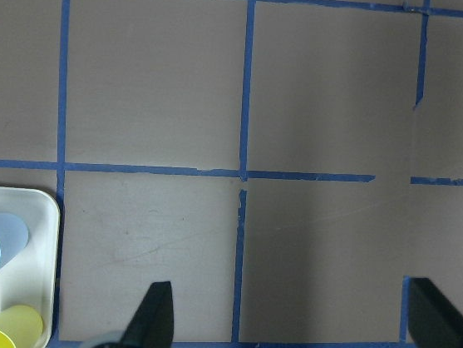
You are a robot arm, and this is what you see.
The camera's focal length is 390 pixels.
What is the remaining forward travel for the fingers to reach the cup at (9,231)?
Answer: 28.9 cm.
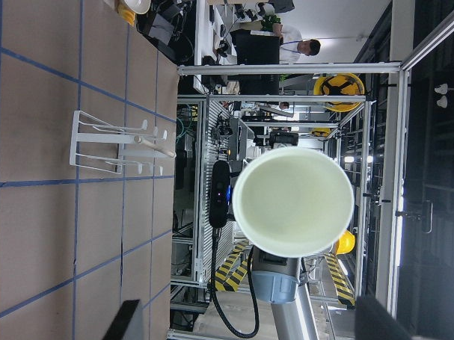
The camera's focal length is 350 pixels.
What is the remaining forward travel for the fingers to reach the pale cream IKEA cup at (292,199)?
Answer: 20.9 cm.
